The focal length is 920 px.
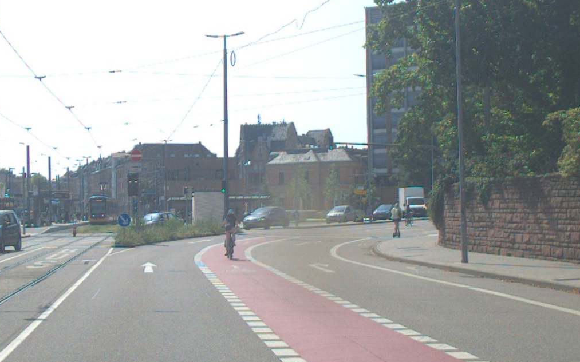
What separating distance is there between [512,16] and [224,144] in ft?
101

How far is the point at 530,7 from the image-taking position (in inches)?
1248

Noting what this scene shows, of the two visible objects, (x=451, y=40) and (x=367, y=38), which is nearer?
(x=451, y=40)

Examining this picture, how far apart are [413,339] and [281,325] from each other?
7.68 ft

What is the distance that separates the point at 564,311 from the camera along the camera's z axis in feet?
50.2

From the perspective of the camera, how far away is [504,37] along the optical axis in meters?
30.6

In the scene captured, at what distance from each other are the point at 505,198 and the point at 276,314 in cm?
1788

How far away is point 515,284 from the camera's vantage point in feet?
67.5

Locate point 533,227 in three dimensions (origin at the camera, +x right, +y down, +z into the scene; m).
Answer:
(7.24, 1.34, 28.37)

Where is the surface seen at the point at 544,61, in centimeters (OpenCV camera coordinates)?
(808, -364, 3060)

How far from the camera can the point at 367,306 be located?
15.4m

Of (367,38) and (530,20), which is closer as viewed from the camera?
(530,20)

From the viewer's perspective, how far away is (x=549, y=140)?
3182cm

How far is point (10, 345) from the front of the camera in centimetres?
1060

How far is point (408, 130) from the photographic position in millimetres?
52882

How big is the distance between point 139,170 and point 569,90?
71.1 ft

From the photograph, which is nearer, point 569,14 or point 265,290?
point 265,290

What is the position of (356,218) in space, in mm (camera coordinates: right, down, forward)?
(5558, 3083, 79086)

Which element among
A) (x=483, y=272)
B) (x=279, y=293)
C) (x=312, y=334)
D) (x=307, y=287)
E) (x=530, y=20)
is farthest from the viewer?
(x=530, y=20)

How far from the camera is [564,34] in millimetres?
30250

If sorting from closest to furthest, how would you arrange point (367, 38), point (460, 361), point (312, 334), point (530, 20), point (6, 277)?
point (460, 361)
point (312, 334)
point (6, 277)
point (530, 20)
point (367, 38)

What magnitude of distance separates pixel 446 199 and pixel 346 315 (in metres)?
23.9

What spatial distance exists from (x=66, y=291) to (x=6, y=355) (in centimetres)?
858
